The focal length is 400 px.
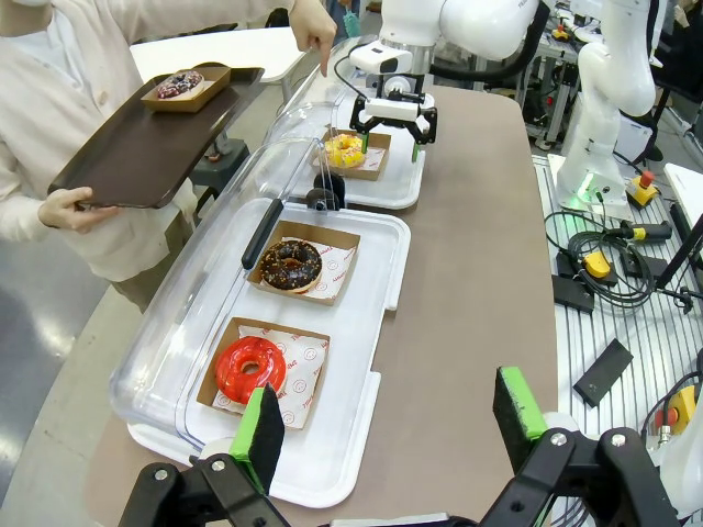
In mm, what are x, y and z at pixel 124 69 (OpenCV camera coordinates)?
(-399, -352, 559)

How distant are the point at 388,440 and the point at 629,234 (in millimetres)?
790

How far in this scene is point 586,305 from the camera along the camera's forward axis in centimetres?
71.1

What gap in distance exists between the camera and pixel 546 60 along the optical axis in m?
2.41

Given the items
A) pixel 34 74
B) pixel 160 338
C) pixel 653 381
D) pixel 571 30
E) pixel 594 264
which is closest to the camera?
pixel 160 338

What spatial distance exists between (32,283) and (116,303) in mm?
672

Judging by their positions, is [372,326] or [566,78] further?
[566,78]

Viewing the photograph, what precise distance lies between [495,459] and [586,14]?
10.229 ft

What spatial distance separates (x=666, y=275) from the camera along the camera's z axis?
620 mm

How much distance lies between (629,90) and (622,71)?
0.138 feet

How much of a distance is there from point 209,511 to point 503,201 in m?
0.72

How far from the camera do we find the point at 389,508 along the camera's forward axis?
39.0 cm

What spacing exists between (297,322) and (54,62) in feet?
1.79

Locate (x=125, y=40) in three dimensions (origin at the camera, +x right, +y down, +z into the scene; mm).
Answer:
(-403, -410, 547)

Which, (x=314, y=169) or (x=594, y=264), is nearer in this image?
(x=314, y=169)

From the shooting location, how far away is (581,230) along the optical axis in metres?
0.87

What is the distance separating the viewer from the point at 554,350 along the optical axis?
50.9 cm

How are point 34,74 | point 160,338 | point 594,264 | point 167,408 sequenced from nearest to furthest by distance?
1. point 167,408
2. point 160,338
3. point 34,74
4. point 594,264

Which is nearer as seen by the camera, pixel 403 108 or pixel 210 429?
pixel 210 429

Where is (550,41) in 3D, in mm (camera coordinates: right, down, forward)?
(1255, -1435, 1992)

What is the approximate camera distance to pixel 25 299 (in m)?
1.57

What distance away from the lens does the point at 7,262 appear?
173.7 centimetres

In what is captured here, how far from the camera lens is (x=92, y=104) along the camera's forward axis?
0.51m
